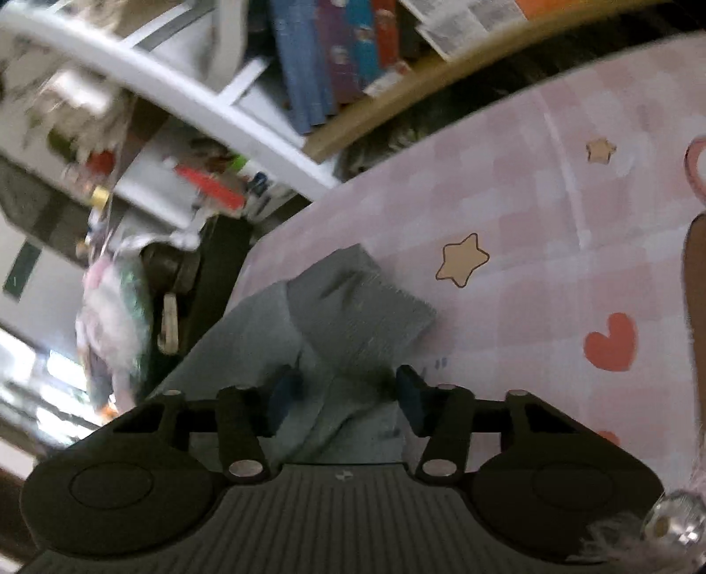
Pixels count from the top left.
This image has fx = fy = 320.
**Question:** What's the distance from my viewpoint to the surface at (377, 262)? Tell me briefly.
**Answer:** Somewhere near 0.245 m.

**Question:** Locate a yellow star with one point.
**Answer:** (461, 260)

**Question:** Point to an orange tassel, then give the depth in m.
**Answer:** The camera can't see the orange tassel from here.

